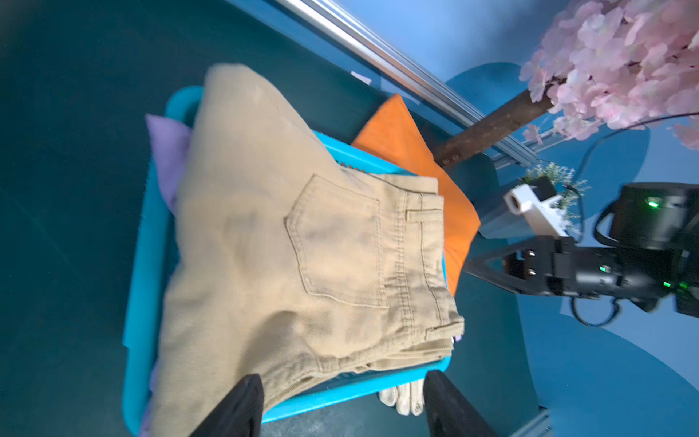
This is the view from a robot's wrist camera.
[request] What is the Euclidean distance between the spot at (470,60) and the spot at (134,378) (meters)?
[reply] 0.658 meters
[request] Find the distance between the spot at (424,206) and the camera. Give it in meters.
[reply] 0.324 meters
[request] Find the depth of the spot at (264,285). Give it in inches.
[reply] 8.0 inches
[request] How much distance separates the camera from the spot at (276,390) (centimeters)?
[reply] 18.0 centimeters
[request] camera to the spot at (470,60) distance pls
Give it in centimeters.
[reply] 49.8 centimeters
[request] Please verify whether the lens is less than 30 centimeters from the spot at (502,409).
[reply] no
